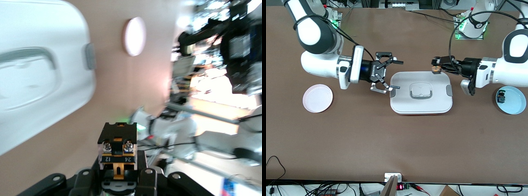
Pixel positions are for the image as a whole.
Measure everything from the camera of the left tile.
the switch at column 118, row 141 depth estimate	11.4 cm.
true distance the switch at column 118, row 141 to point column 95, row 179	3.3 cm.
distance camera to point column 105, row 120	78.5 cm.
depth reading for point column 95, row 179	11.5 cm.
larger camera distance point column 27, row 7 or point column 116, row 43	Point column 116, row 43.
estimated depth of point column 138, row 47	88.1 cm.
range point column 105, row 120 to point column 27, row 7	57.8 cm.
